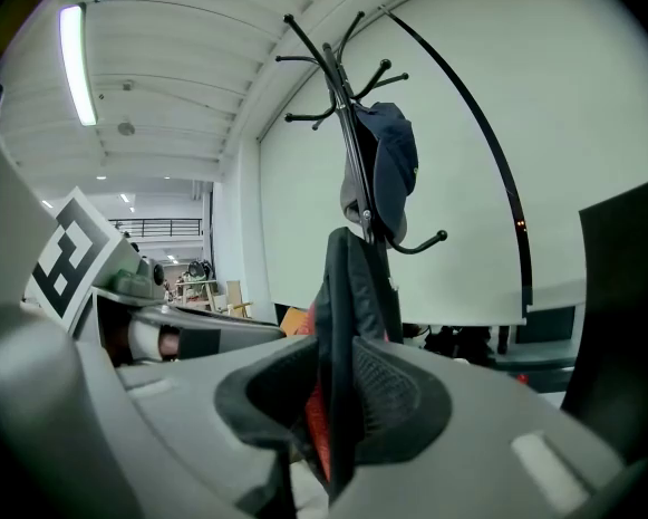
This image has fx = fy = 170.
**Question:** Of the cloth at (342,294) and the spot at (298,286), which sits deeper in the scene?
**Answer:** the spot at (298,286)

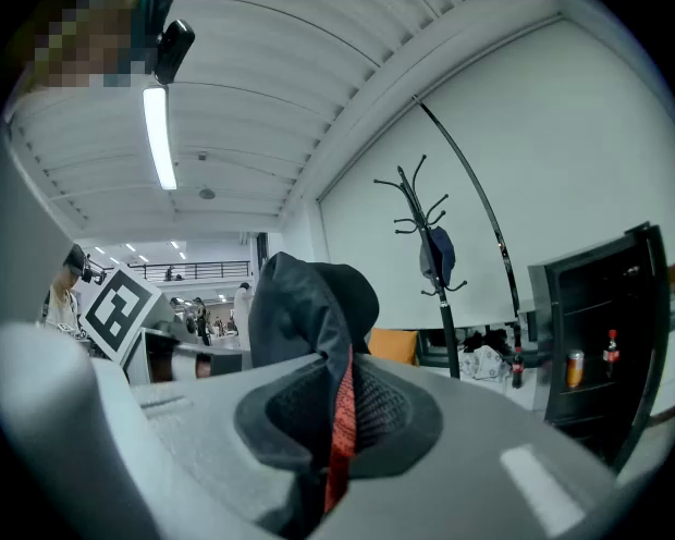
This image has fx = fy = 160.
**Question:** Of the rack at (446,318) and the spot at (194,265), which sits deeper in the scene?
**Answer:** the spot at (194,265)

